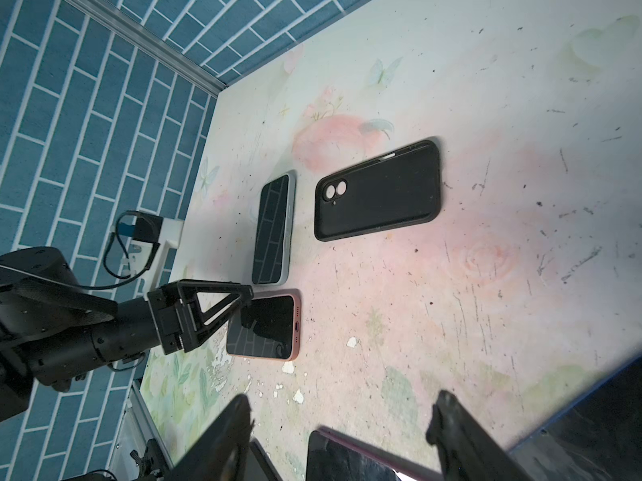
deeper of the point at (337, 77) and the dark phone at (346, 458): point at (337, 77)
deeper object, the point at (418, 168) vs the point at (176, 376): point at (176, 376)
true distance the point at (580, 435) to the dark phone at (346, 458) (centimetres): 18
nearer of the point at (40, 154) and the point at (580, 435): point at (580, 435)
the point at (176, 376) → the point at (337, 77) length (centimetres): 57
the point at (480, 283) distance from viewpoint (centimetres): 20
